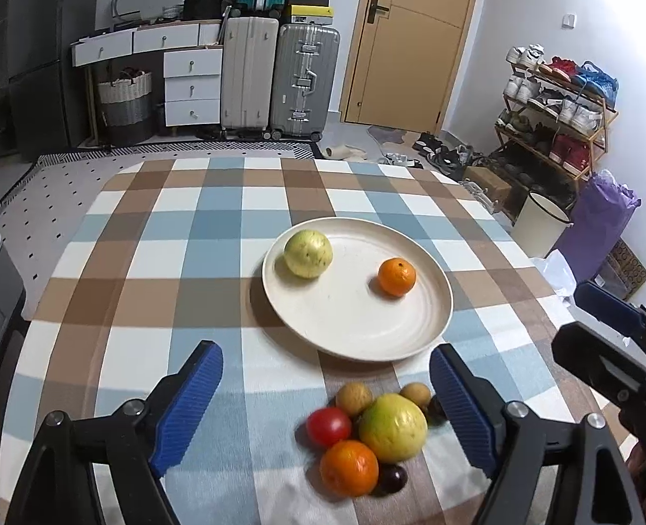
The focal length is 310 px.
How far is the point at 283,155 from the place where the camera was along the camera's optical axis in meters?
1.62

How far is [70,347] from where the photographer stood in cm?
20.8

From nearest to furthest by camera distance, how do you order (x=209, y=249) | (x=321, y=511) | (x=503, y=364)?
(x=321, y=511) → (x=503, y=364) → (x=209, y=249)

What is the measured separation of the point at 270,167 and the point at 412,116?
230.1 centimetres

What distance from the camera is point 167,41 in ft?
3.96

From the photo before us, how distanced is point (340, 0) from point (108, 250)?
7.419 ft

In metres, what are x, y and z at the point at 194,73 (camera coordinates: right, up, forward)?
(-0.736, 1.073, 1.394)

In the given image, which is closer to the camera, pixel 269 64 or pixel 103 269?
pixel 103 269

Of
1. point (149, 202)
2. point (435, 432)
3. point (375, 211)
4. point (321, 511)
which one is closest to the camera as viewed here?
point (321, 511)

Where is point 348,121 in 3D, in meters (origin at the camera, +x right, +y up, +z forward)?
(0.205, 1.149, 2.304)

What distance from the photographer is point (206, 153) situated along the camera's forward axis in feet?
5.05

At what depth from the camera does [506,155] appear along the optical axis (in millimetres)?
1576

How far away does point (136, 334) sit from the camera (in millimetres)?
238

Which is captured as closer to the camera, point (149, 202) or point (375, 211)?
point (149, 202)

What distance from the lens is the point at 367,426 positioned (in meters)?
0.18

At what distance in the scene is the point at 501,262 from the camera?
0.42 meters

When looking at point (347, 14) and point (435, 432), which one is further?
point (347, 14)

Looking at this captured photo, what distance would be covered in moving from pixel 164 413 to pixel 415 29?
103.38 inches

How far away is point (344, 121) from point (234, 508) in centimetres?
252.3

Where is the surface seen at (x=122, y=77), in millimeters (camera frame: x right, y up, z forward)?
(-1248, 1142, 1333)

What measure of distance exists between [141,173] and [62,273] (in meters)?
0.25

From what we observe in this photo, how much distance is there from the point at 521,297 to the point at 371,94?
2.28 meters

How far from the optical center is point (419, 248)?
1.169 feet
